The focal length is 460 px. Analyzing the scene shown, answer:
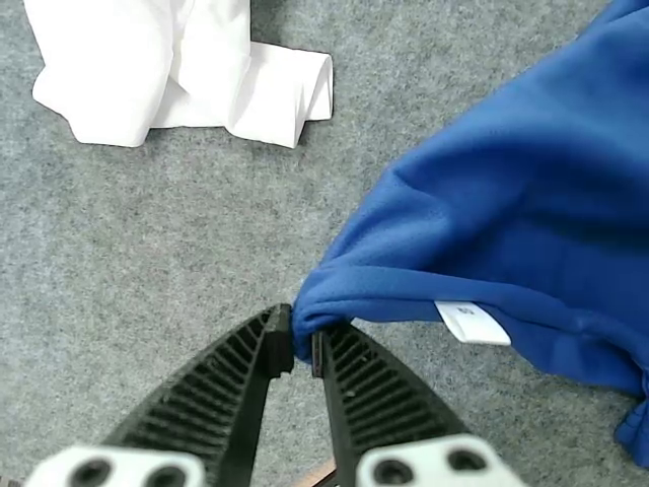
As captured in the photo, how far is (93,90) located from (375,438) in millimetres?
195

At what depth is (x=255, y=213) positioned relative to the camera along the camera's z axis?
0.228 m

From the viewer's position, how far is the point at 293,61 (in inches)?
8.26

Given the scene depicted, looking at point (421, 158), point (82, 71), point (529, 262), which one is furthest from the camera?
point (82, 71)

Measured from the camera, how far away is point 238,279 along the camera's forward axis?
0.232 metres

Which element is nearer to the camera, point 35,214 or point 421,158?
point 421,158

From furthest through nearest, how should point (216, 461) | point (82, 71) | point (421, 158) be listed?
1. point (82, 71)
2. point (421, 158)
3. point (216, 461)

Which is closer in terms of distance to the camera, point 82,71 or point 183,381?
point 183,381

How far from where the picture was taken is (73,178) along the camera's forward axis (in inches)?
9.34

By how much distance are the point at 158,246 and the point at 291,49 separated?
11.7cm

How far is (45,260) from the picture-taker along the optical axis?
0.244 m

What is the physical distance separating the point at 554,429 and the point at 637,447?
0.036 m

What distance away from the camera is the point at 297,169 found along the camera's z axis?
0.730 ft

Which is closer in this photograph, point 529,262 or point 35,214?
point 529,262

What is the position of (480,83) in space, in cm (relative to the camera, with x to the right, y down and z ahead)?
(7.5, -7.0, 20.8)

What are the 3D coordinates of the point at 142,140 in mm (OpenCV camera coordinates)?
(-81, -47, 220)

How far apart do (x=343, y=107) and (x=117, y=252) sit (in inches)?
5.36

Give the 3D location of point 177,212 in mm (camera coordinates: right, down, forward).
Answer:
(-68, -14, 233)

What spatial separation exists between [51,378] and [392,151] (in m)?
0.217

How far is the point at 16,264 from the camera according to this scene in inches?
9.70

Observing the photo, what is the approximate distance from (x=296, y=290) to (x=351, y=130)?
8.2 centimetres

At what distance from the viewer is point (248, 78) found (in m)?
0.206

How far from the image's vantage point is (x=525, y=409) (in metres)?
0.220
